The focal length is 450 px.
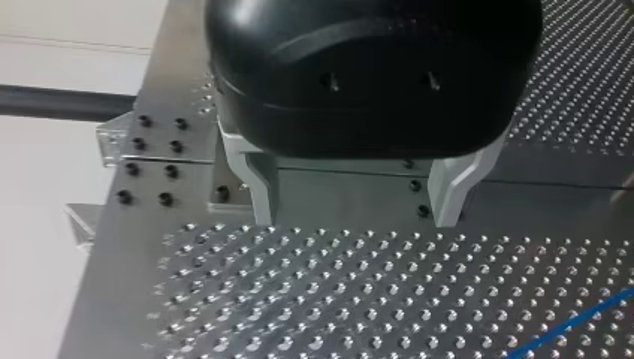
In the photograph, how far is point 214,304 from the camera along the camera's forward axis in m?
0.302

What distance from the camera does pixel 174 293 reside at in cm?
30.2

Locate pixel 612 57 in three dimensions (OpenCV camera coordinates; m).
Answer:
(0.427, -0.200, 0.669)

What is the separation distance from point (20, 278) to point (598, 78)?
692 mm

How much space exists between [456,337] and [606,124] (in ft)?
1.236

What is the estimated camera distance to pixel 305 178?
39.5 centimetres

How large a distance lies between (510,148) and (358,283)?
0.249 meters

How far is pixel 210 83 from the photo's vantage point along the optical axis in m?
0.464

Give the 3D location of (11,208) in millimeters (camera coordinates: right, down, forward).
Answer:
(-245, 12, 359)

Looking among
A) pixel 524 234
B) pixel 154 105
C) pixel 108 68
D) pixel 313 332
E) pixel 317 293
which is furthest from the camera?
pixel 108 68

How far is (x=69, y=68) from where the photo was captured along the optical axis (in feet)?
1.599

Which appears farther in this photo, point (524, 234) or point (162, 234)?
point (524, 234)

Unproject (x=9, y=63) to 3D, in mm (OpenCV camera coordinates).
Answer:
(-327, -136, 475)

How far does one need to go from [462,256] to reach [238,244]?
0.178m

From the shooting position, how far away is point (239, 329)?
0.961ft

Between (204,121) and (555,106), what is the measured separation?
41.2cm

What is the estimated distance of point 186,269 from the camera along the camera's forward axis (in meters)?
0.316

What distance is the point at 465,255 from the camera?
0.368 metres

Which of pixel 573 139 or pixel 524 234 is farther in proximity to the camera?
pixel 573 139

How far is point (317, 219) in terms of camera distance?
1.201ft

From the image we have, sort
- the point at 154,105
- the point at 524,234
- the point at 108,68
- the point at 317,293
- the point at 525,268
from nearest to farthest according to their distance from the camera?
the point at 317,293 → the point at 525,268 → the point at 524,234 → the point at 154,105 → the point at 108,68

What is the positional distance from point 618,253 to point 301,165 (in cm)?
28.8

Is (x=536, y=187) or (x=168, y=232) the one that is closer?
(x=168, y=232)
